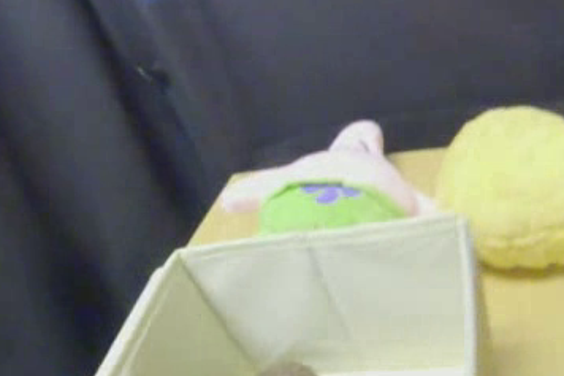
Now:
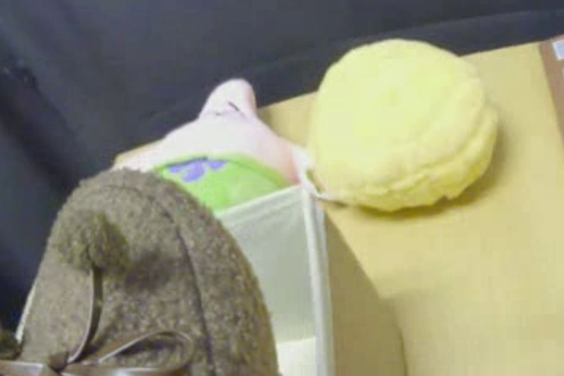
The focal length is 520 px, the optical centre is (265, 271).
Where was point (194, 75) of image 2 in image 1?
[322, 112]
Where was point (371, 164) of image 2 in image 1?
[498, 217]
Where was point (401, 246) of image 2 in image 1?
[509, 303]
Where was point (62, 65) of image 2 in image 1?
[199, 76]
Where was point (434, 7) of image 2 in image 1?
[563, 82]
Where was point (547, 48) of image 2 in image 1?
out of view
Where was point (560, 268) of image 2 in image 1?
out of view
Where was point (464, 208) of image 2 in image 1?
out of view
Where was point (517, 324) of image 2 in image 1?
out of view
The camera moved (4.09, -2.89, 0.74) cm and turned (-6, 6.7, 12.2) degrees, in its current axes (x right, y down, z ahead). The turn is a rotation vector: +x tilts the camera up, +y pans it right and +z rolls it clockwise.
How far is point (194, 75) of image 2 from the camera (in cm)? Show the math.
In image 1: (322, 112)
Lens distortion: too large to triangulate
Depth by eye ≈ 71.7 cm
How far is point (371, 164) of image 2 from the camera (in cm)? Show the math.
In image 1: (498, 217)
Lens distortion: too large to triangulate
Depth by eye ≈ 37.8 cm
